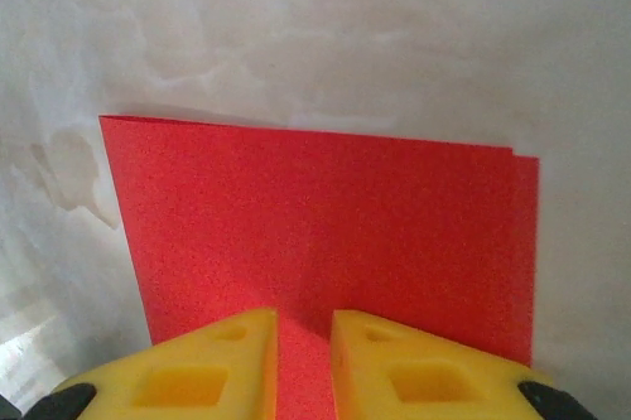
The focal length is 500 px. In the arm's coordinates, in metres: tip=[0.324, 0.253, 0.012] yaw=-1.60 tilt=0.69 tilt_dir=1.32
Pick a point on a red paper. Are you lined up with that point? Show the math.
Red paper: pixel (308, 225)
Where the gripper would land if lowered vertically: (320, 327)
Offset right in the image ≈ -0.003 m
Offset up in the image ≈ 0.022 m
Image right, in the arm's axes = (cos(yaw), sin(yaw)) = (cos(-1.60), sin(-1.60)) = (-0.029, -1.000)
Image up, in the arm's axes = (-sin(yaw), cos(yaw)) = (1.000, -0.029)
Move = offset right × image right + offset up × image up = -0.003 × (-0.029, -1.000) + 0.022 × (1.000, -0.029) = (0.022, 0.002) m
Goal = tip + move = (0.324, 0.253) + (0.022, 0.002) = (0.346, 0.255) m
Length of the move = √(0.022² + 0.002²) = 0.022 m
Lined up (within 0.02 m)? 0.022 ≥ 0.02, so no
